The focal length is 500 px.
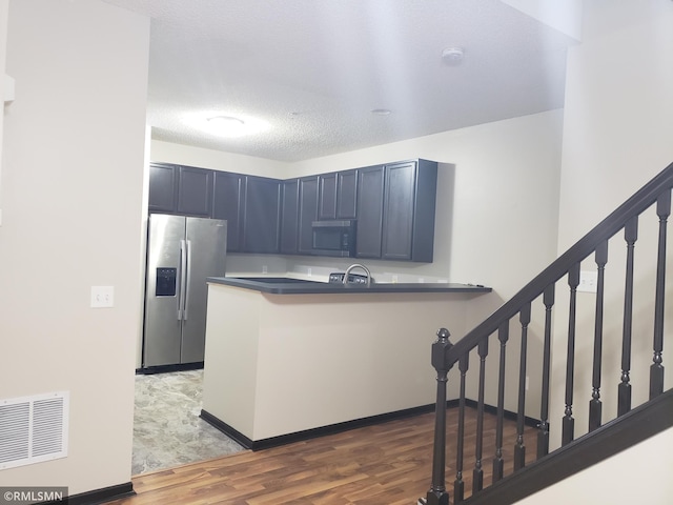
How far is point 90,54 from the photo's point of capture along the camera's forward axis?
8.21ft

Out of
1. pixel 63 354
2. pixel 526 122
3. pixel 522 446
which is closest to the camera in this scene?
pixel 522 446

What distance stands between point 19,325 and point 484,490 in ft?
7.48

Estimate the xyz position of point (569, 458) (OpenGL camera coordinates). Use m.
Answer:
(0.90, -0.79, -1.91)

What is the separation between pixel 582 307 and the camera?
2637mm

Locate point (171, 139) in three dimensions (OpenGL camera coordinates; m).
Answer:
(-1.93, 1.33, -5.82)

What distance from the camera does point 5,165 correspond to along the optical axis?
2.29 m

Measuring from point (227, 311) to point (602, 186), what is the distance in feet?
8.49

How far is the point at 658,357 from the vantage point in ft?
5.87

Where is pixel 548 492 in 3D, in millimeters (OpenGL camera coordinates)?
(844, -958, -1975)

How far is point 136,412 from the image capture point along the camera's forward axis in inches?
156

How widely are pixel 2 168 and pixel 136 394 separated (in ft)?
8.97

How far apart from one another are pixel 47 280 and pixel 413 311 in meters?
2.68

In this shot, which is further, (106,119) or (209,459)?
(209,459)

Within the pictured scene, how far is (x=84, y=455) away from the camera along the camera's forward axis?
255 centimetres

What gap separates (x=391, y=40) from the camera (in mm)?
2850

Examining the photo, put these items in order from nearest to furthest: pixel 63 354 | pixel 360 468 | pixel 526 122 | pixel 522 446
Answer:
pixel 522 446
pixel 63 354
pixel 360 468
pixel 526 122

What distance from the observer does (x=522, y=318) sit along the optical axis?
82.2 inches

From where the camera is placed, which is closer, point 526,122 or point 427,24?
point 427,24

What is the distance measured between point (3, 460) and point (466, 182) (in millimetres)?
3995

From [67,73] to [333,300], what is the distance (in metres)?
2.15

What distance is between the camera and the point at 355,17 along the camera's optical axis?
260 centimetres

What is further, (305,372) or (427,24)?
(305,372)
